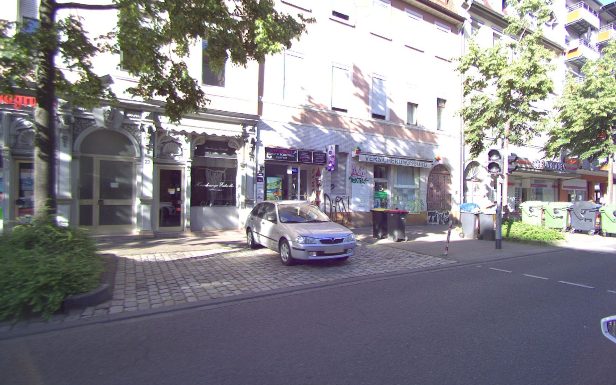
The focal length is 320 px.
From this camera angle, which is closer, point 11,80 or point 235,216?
point 11,80

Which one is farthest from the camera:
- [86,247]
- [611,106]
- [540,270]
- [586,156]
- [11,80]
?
[586,156]

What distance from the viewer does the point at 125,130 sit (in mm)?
10441

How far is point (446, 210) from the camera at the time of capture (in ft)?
62.7

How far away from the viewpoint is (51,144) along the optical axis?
5527 millimetres

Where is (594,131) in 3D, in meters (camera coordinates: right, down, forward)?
(17.69, -3.81, 19.65)

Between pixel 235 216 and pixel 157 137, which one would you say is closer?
pixel 157 137

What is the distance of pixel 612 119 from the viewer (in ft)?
61.6

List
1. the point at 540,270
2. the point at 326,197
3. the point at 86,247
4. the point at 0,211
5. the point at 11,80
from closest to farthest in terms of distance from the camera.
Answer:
the point at 11,80 < the point at 86,247 < the point at 540,270 < the point at 0,211 < the point at 326,197

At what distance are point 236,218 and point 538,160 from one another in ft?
68.3

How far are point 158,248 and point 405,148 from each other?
13.0 m

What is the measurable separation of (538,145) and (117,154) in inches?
1096

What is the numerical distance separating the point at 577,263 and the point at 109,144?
45.2 feet

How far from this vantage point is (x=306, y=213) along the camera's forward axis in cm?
928

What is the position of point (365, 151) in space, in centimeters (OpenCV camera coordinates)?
(266, -199, 1518)

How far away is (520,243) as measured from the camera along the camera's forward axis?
35.1 feet

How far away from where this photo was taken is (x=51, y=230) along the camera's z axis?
524 centimetres

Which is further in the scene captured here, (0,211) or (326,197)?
(326,197)

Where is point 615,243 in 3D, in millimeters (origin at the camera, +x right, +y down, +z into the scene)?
(10623, 1646, 11006)

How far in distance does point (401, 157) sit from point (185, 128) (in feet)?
34.5

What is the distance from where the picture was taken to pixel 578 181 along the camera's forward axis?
90.6 feet

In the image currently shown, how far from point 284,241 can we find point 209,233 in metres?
5.40

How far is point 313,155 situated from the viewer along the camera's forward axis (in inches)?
550
